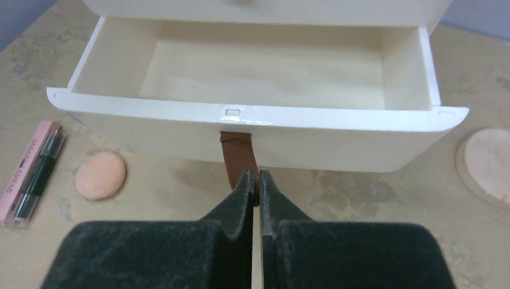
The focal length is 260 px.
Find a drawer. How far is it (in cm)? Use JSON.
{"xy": [326, 88], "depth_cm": 22.9}
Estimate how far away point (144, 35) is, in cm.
24.3
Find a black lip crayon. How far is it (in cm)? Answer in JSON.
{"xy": [47, 159], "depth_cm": 31.6}
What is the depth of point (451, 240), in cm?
25.5
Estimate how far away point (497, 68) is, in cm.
32.9
